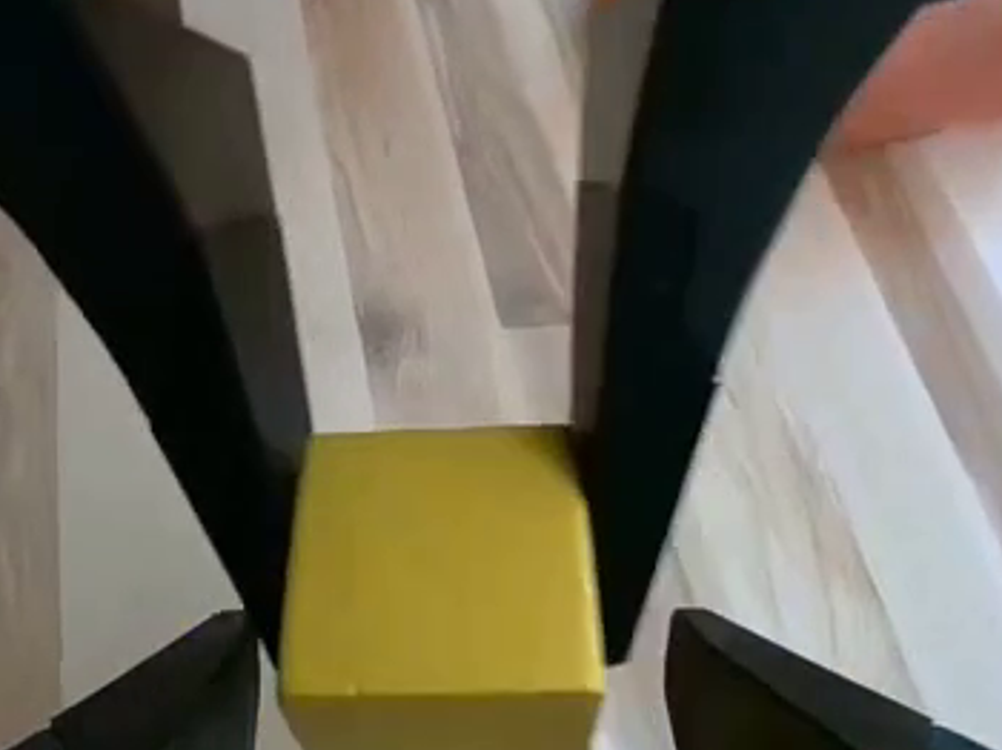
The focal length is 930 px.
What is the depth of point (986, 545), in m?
0.266
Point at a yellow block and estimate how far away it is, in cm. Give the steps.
Location: (445, 656)
Edge pixels: (288, 611), (598, 605)
Size in pixels = sqrt((598 - 288)^2 + (611 - 605)^2) = 310 px
Actual size: about 2.9 cm
Distance = focal length * actual size / size in pixels = 930 * 2.9 / 310 = 8.7 cm
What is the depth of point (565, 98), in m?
0.332
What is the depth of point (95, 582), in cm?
23.5
